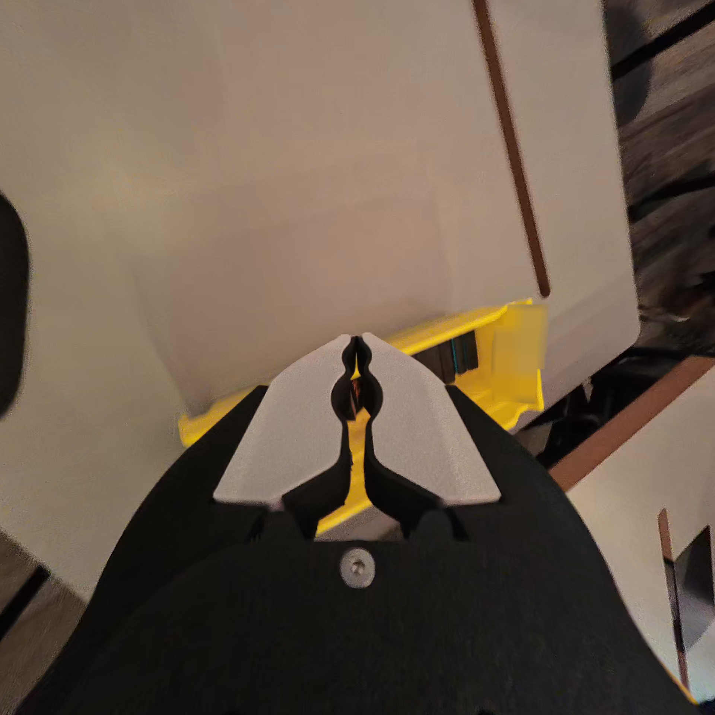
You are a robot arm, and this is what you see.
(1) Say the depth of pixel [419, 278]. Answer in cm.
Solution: 32.8 centimeters
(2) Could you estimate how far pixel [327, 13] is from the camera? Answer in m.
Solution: 0.253 meters
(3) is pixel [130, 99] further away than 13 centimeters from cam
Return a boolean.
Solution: true
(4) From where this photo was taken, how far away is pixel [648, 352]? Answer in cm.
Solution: 85.3 centimeters
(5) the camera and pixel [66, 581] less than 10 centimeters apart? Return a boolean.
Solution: false
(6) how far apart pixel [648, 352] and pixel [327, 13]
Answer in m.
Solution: 1.078 meters
